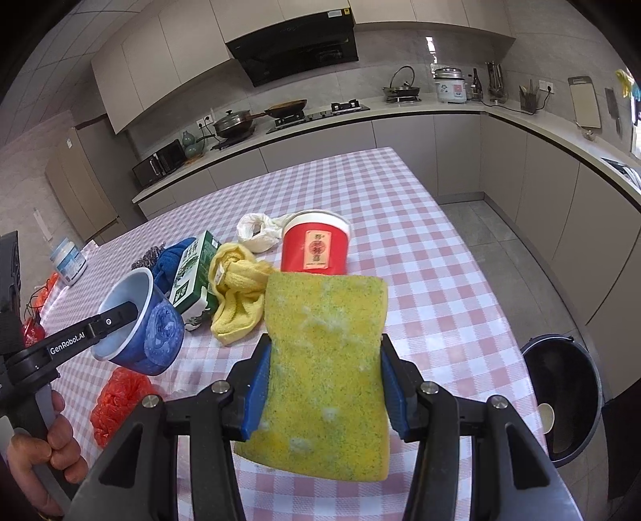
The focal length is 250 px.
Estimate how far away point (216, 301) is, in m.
0.241
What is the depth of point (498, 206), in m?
1.452
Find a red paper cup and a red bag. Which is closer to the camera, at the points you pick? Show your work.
Red paper cup: pixel (315, 236), depth ≈ 21.3 cm
Red bag: pixel (125, 388), depth ≈ 15.8 cm
Depths: 15.8 < 21.3
Answer: red bag
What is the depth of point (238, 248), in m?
0.230
